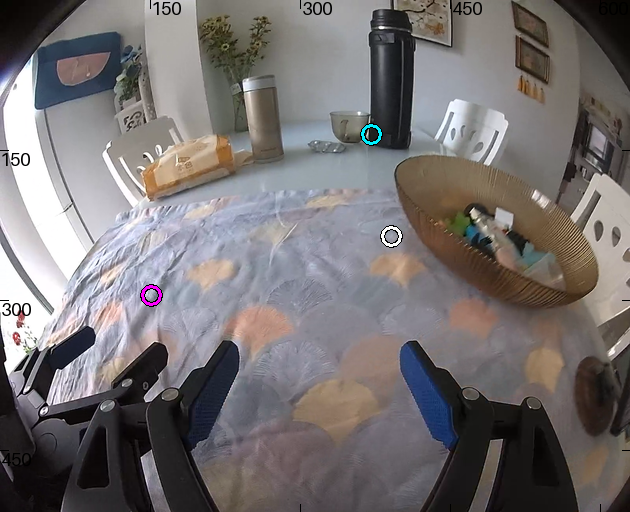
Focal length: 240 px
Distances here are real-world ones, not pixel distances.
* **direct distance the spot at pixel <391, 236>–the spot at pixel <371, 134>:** 42.4cm
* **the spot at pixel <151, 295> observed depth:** 21.7cm
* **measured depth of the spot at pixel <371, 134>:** 53.2cm
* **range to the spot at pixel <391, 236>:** 26.4cm
